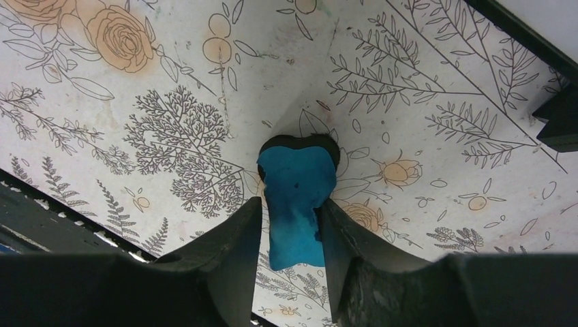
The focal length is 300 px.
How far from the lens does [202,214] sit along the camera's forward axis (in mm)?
174

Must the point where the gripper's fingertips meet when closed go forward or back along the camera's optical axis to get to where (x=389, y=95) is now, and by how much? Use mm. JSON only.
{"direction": "back", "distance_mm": 19}

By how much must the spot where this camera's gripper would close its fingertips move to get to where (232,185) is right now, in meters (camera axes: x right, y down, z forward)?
(-0.031, -0.007, 0.013)

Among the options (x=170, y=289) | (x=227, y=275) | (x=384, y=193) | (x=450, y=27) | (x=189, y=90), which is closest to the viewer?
(x=170, y=289)

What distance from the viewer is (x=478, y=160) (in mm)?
143

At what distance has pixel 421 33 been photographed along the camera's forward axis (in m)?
0.117

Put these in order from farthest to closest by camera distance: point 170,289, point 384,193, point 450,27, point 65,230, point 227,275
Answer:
point 65,230, point 384,193, point 450,27, point 227,275, point 170,289

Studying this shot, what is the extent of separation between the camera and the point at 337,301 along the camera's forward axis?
9.4cm

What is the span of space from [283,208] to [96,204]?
0.398ft

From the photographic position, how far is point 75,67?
5.31 inches

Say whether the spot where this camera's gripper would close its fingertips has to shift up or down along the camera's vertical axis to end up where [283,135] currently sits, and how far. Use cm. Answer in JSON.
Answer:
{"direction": "up", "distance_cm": 3.3}

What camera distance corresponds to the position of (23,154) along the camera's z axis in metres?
0.163

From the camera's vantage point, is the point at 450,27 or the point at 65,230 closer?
the point at 450,27

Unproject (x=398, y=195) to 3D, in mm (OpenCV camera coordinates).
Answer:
(57, 15, 157)

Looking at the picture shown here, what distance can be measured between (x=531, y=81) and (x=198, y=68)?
14.2 centimetres

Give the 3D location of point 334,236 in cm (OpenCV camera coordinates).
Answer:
(1.4, 2.3, 10.0)

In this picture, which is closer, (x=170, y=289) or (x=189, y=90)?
(x=170, y=289)

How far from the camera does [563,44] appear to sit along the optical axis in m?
0.089

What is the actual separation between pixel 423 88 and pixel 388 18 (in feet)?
0.110

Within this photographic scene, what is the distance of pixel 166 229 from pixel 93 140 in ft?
0.216

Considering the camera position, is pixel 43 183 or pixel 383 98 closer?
pixel 383 98

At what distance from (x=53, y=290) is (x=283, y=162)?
0.101 m

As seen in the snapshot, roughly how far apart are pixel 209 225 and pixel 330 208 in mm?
88

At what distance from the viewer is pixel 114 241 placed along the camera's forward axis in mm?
193

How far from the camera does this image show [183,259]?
0.070 meters

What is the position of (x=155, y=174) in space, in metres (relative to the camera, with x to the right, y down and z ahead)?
(-0.075, 0.004, 0.163)

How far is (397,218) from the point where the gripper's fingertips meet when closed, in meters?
0.063
